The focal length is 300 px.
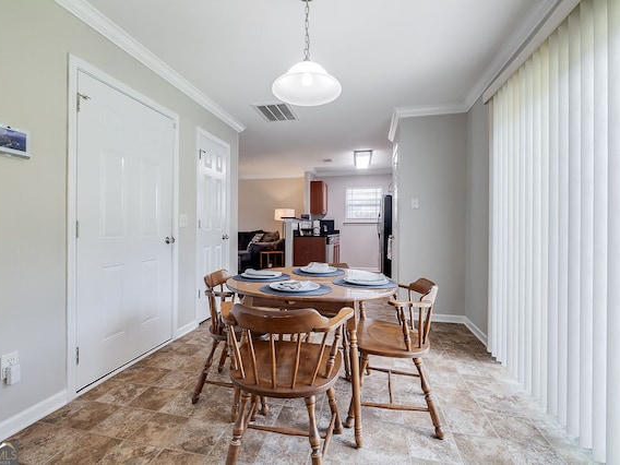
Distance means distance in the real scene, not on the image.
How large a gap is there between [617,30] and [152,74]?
9.46ft

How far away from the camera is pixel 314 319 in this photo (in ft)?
3.60

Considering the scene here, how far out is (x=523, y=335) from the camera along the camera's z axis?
2.09 meters

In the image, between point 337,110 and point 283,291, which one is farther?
point 337,110

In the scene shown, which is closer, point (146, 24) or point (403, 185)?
point (146, 24)

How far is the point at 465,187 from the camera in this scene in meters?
3.35

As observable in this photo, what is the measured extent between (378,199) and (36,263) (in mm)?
6672

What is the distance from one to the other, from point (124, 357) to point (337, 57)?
2.86 metres

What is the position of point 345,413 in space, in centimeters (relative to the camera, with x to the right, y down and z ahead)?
(20, 104, 173)

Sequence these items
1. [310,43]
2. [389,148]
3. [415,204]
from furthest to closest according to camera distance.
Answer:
[389,148] > [415,204] > [310,43]

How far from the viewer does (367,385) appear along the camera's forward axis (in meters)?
2.05

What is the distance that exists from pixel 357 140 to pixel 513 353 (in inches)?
139

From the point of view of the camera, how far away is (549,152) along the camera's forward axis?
178 cm

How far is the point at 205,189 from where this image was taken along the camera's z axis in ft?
10.7

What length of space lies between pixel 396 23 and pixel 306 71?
3.04 ft

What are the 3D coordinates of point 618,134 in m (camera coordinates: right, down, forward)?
(1.27, -0.40, 1.28)

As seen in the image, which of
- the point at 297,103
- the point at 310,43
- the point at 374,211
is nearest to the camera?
the point at 297,103

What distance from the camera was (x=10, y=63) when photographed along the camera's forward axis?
1.44m

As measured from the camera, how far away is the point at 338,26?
203cm

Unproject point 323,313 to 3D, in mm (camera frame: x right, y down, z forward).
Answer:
(73, 455, 1671)

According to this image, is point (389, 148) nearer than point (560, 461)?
No

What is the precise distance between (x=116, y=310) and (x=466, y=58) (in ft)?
10.9

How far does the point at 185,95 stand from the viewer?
287cm
